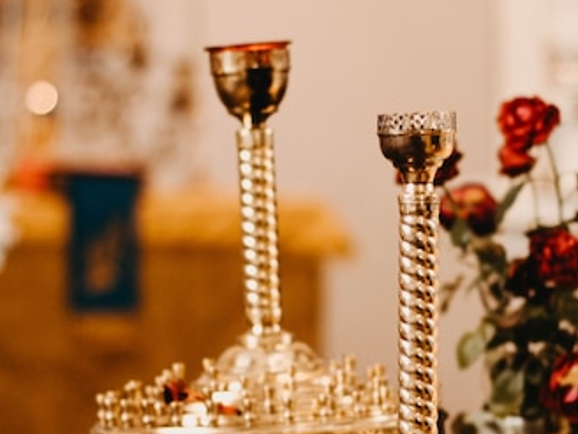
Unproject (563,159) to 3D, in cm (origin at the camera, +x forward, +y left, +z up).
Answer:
(966, -79, 17)

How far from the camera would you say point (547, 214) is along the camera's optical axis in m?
8.89

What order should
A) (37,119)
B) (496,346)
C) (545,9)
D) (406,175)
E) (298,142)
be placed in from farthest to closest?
1. (298,142)
2. (37,119)
3. (545,9)
4. (496,346)
5. (406,175)

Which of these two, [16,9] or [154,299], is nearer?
[154,299]

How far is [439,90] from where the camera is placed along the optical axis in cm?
1430

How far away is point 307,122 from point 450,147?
36.2ft

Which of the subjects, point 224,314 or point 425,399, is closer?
point 425,399

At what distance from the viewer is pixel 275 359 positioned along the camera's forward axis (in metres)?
4.19

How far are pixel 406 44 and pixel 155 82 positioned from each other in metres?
2.49

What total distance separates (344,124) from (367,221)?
44cm

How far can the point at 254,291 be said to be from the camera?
4.29m

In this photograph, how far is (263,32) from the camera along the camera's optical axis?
14274 mm

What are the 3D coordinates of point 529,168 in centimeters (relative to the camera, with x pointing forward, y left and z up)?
(470, -34, 7)

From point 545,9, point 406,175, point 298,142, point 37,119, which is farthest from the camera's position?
point 298,142

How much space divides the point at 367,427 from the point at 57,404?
6.38 metres

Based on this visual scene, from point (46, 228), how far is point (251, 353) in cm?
606

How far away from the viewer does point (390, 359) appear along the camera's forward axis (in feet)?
46.4

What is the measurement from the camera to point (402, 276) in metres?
3.27

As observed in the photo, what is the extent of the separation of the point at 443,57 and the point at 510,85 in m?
4.54

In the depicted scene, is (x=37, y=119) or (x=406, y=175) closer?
(x=406, y=175)

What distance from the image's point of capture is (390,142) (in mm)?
3193

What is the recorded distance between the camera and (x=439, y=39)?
47.3ft

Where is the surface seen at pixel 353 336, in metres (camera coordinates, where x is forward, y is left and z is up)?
(14.41, -0.28, -0.51)
